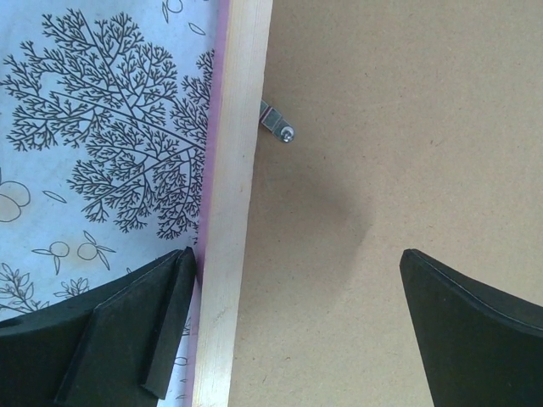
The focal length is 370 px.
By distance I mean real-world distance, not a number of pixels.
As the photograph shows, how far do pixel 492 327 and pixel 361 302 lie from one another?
0.112 m

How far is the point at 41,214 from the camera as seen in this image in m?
0.136

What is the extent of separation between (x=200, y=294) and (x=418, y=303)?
8.5 centimetres

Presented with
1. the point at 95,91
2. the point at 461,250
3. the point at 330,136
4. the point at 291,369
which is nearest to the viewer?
the point at 95,91

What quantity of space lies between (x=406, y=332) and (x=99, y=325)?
0.551 ft

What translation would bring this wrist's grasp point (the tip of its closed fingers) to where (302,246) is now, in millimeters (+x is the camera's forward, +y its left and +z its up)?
(18, -4, 1)

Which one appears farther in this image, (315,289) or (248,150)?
(315,289)

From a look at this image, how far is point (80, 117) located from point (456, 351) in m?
0.142

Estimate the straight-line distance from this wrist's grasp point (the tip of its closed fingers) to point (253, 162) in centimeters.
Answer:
4.1

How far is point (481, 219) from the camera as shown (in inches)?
7.86

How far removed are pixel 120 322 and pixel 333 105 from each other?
118mm

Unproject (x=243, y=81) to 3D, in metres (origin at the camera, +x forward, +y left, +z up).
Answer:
(0.143, 0.011, 0.047)

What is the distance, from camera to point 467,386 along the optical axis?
8.5 centimetres

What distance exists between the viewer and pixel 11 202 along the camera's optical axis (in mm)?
132

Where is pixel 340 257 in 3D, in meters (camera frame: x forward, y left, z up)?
(0.174, -0.034, -0.026)

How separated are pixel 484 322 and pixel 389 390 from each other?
0.152 metres

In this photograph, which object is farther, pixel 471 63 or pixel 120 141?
pixel 471 63

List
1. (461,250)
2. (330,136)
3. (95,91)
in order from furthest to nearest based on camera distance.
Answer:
1. (461,250)
2. (330,136)
3. (95,91)

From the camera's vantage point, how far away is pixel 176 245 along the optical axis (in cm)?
15.4

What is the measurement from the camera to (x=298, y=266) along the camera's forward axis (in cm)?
16.8

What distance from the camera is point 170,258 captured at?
0.131 m

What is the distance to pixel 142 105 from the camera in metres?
0.139

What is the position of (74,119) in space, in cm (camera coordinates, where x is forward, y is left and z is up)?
(13.3, 6.9, 2.9)

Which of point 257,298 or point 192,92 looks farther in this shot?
point 257,298

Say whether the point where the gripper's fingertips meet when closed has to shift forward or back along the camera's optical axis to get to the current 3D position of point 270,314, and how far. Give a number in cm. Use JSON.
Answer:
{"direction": "forward", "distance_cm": 2.0}

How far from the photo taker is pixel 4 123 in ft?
0.417

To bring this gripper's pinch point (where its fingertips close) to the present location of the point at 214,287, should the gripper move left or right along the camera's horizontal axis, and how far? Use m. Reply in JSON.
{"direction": "left", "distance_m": 0.034}
